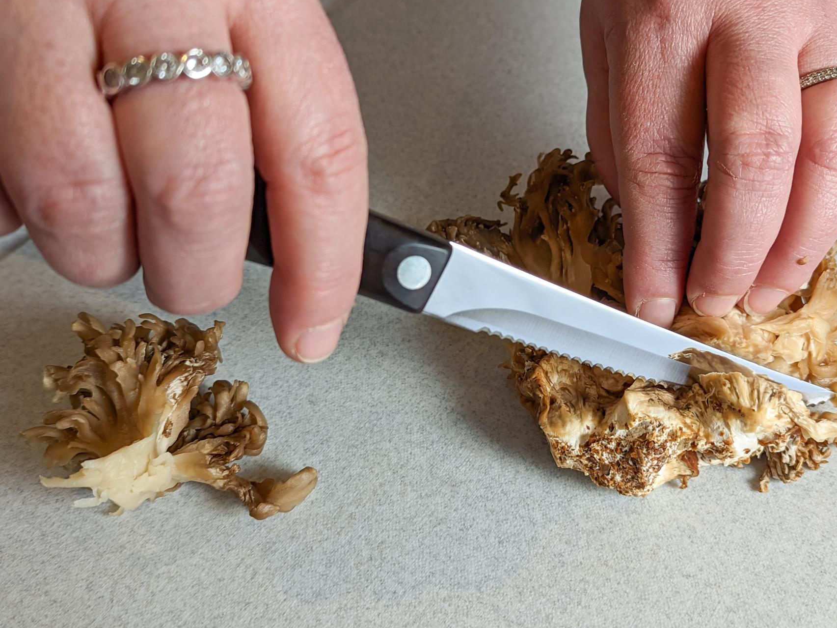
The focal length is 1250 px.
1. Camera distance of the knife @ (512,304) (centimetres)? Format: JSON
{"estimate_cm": 22.9}
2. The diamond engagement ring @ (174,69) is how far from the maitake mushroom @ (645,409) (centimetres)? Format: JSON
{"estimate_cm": 11.1}
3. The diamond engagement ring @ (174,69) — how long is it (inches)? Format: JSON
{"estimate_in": 0.8}
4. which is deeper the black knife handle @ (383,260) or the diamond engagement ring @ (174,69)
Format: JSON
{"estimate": "black knife handle"}
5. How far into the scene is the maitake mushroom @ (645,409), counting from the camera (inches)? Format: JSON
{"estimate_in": 9.4}
